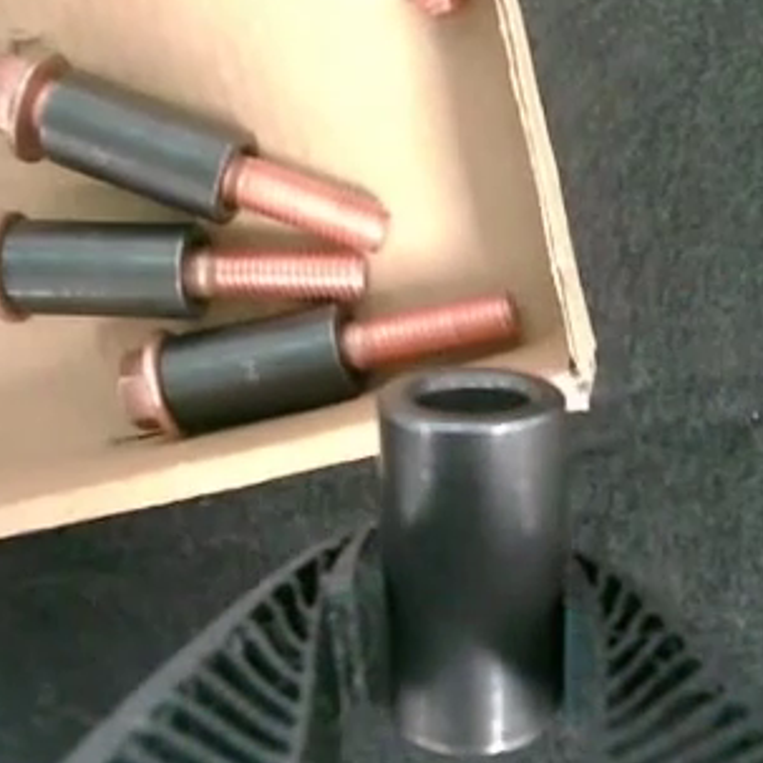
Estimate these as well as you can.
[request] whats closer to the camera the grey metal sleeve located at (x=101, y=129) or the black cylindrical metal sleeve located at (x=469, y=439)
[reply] The black cylindrical metal sleeve.
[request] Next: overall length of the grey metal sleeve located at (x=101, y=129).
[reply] Approx. 0.03 metres.
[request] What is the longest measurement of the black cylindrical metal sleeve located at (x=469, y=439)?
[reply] Approx. 0.04 metres.
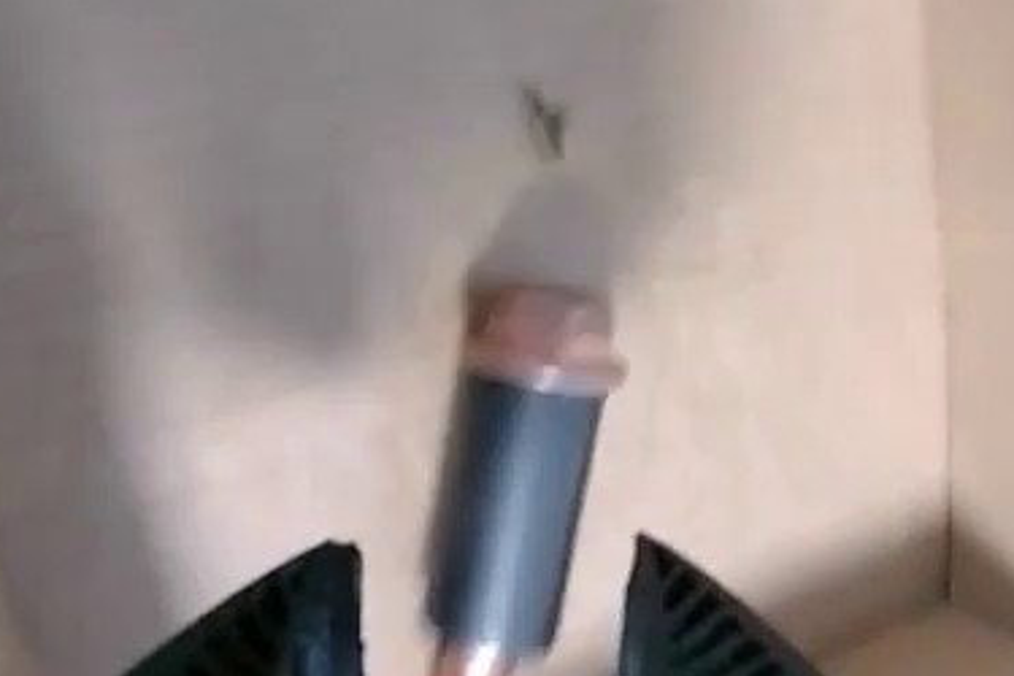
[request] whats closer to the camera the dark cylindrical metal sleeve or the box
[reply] The box.
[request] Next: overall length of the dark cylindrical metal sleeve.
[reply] Approx. 0.04 metres.
